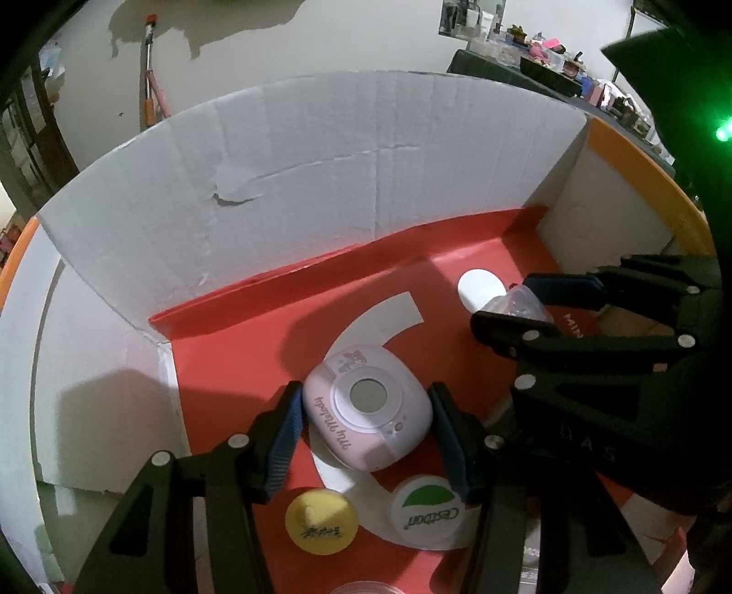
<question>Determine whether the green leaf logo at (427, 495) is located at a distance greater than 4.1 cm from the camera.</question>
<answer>yep</answer>
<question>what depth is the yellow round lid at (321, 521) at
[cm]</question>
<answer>8.7 cm</answer>
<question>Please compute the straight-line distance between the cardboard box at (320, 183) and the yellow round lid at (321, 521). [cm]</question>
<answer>13.2 cm</answer>
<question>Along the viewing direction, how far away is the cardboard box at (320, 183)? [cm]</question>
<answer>10.0 cm</answer>
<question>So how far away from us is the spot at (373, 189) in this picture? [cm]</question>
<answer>11.2 cm</answer>
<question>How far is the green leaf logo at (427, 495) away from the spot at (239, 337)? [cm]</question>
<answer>11.6 cm</answer>
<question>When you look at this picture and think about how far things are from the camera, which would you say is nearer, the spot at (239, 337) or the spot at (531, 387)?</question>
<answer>the spot at (531, 387)</answer>
